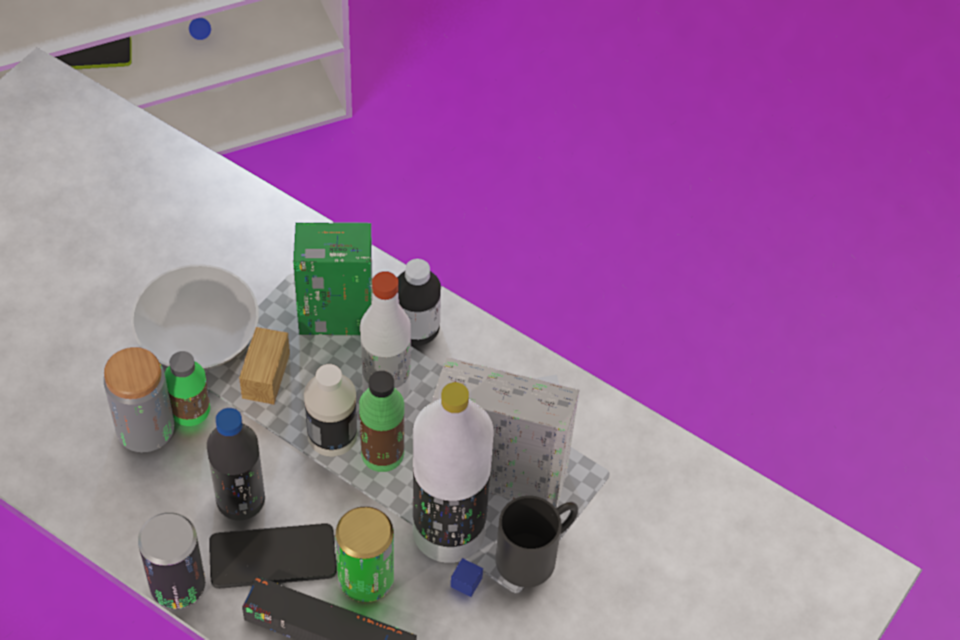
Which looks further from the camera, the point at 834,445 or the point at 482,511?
the point at 834,445

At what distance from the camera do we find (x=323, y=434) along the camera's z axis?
2239mm

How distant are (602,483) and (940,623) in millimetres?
893

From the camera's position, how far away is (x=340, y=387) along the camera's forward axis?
219.5 centimetres

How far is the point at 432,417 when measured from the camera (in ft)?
6.571

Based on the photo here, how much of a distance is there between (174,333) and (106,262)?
15.2 centimetres

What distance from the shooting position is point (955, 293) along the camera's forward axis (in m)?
3.259

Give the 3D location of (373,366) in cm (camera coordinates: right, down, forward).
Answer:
(-12.9, 5.6, 225.2)

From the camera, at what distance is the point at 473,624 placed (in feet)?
7.104

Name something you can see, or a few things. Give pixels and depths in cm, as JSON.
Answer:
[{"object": "bottle", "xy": [382, 423], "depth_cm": 217.5}]

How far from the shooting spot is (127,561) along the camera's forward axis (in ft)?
7.201

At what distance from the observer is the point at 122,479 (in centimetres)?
225.6

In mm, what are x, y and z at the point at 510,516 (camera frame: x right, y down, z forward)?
(36, 230, 2174)

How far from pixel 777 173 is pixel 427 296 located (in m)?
1.276

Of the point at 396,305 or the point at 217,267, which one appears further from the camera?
the point at 217,267

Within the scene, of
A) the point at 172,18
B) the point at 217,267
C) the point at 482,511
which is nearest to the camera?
the point at 482,511

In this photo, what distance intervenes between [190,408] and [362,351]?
0.223 meters

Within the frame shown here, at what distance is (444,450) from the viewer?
6.577 ft
